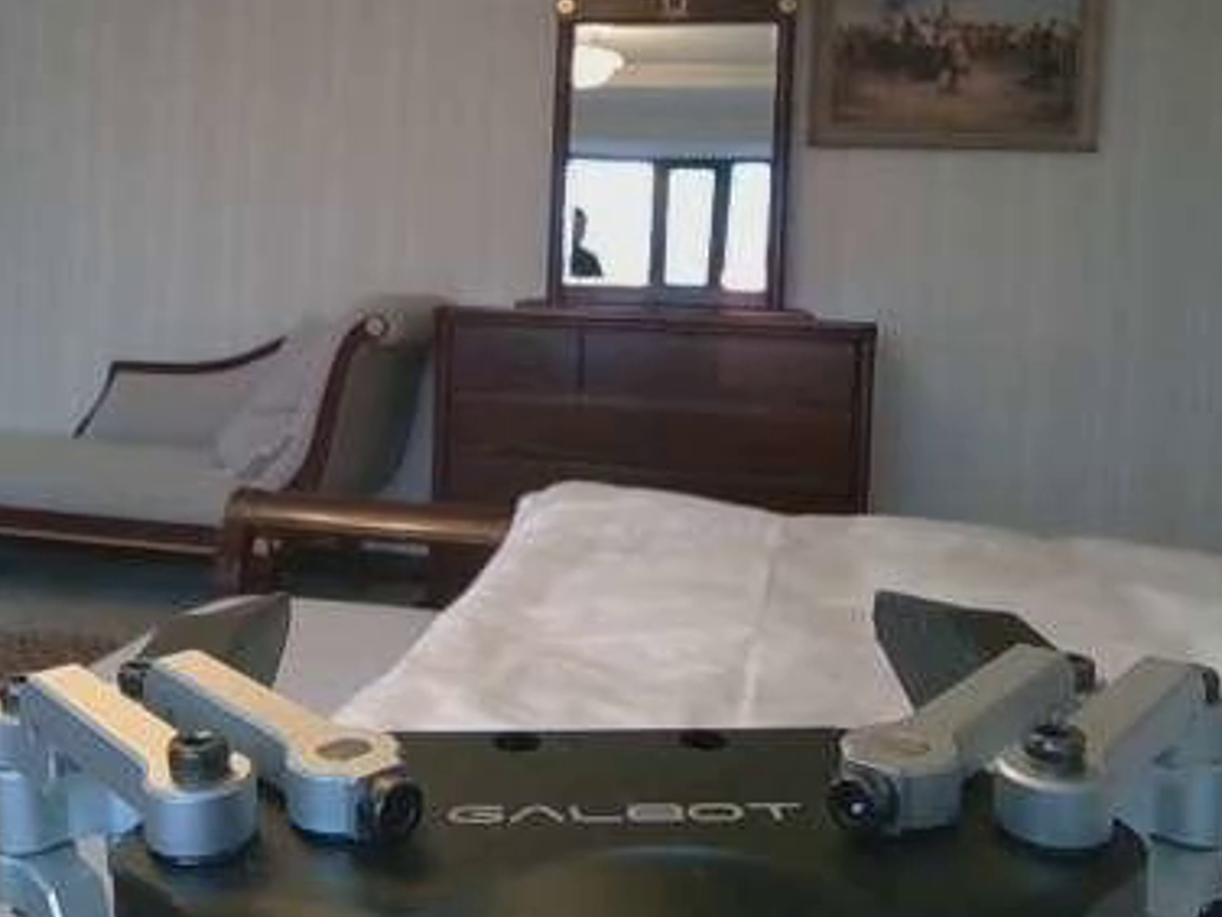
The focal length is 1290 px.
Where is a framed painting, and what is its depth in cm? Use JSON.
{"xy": [953, 40], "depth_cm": 361.3}
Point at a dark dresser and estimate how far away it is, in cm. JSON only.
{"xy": [745, 408], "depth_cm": 329.3}
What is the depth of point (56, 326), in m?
4.127
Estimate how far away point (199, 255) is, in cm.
403.7
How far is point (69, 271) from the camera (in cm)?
411.4
